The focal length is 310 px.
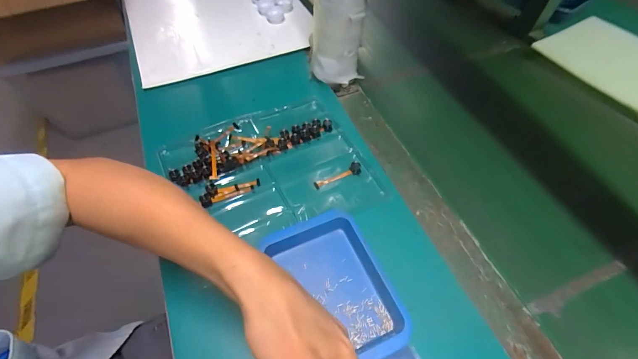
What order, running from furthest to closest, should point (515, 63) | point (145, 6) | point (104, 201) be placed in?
point (145, 6), point (515, 63), point (104, 201)

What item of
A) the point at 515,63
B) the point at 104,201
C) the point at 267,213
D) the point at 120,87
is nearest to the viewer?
the point at 104,201

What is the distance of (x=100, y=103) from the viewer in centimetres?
127.3

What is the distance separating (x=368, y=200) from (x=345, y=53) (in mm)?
228

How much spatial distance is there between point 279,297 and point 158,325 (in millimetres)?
361

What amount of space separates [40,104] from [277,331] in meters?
1.52

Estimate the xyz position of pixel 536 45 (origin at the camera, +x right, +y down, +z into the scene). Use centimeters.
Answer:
(42.1, -25.9, 60.4)

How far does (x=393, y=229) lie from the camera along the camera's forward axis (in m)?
0.39

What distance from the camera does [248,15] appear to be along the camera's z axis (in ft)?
2.15

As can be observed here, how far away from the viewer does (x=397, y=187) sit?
1.392ft

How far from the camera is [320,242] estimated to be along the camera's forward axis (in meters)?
0.37

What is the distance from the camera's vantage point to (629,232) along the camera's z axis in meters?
0.43

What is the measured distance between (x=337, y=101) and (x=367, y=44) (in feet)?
0.76

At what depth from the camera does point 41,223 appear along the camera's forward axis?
0.25 m

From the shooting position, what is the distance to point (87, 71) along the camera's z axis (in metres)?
1.15

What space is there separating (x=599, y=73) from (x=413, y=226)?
497 millimetres

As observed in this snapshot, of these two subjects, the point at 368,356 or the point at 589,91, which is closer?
the point at 368,356

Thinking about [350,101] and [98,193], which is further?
[350,101]

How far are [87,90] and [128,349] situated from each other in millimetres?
1162

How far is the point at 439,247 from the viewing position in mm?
381

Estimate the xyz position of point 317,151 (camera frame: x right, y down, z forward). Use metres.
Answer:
(-0.002, -0.040, 0.449)

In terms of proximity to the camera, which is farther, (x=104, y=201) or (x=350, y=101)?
(x=350, y=101)

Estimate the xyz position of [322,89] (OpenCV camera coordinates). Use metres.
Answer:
(0.007, -0.150, 0.519)
